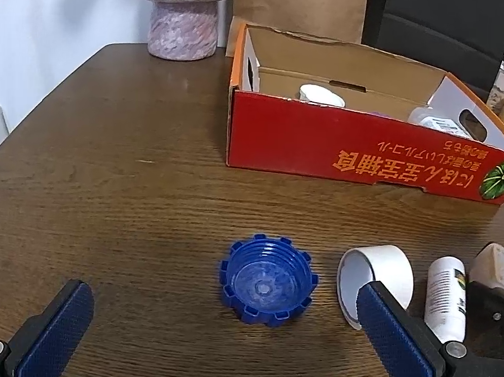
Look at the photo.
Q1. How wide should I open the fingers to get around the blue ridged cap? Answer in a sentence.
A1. The real-world width of the blue ridged cap is close to 0.052 metres.

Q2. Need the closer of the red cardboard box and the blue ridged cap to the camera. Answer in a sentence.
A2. Of the blue ridged cap and the red cardboard box, the one nearer the lens is the blue ridged cap.

